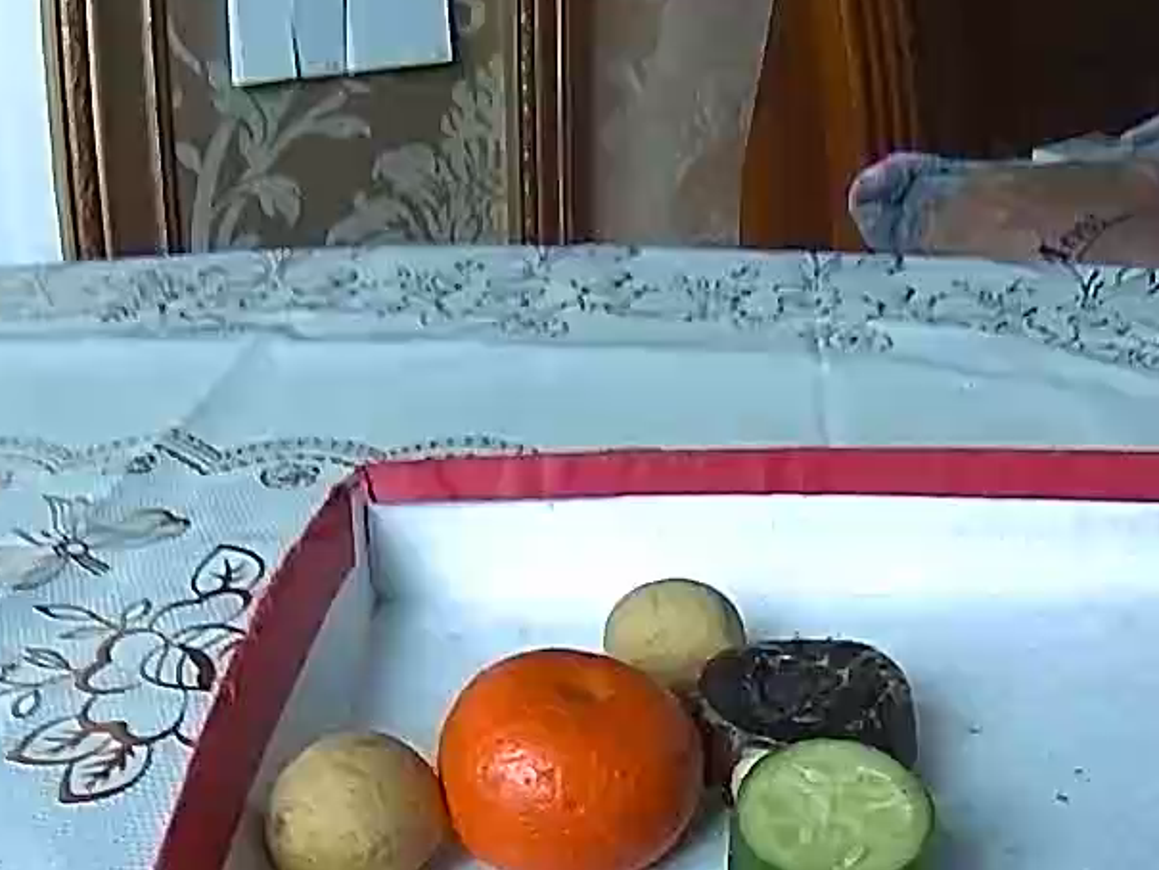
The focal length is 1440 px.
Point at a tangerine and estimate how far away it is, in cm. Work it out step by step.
Pixel: (575, 767)
Edge pixels: (439, 767), (704, 767)
Apparent size = 704 − 439 = 265 px
True size ≈ 4.4 cm
Distance from the camera = focal length × true size / apparent size = 1440 × 4.4 / 265 = 23.9 cm
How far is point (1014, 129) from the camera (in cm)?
129.5
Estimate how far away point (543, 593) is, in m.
0.329
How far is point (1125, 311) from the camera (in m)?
0.587
